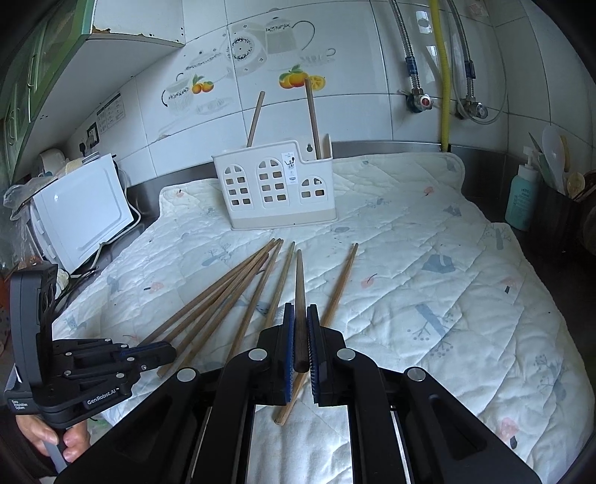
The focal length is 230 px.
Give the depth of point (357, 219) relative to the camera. 373 mm.
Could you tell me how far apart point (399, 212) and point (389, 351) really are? 280 mm.
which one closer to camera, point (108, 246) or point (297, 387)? Point (297, 387).
